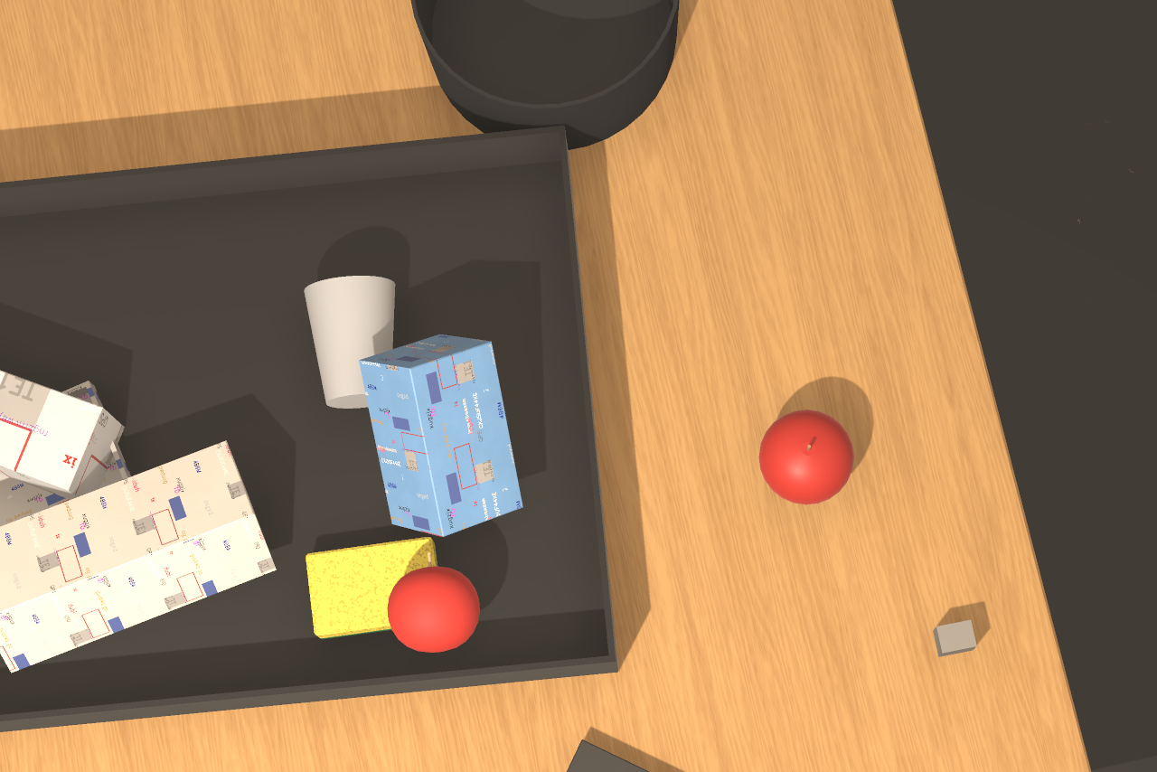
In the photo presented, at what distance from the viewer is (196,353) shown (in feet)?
6.458

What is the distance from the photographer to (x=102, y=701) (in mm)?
1916

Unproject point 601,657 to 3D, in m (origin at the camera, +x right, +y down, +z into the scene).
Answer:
(0.016, 0.193, 1.836)

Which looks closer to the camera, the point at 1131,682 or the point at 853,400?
the point at 853,400

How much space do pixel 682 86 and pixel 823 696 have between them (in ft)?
1.580

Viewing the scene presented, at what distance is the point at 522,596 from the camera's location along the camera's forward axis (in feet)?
6.298

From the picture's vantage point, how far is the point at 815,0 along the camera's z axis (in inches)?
79.17

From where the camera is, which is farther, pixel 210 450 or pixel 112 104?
pixel 112 104

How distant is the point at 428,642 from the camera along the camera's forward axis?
1834mm

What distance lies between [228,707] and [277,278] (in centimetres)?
32.9

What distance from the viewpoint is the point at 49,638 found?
185.4 cm

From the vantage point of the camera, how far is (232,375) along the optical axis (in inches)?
77.31

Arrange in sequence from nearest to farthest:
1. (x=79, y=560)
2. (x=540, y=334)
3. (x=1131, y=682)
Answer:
(x=79, y=560) < (x=540, y=334) < (x=1131, y=682)

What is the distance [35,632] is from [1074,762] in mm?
755

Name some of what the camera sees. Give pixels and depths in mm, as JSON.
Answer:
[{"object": "cup", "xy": [349, 332], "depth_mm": 1902}, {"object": "box", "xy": [441, 434], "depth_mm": 1833}]

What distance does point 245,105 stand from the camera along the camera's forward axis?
2012 mm

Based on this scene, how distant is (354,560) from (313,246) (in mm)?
252

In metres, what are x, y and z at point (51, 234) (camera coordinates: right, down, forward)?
(-0.407, -0.117, 1.993)
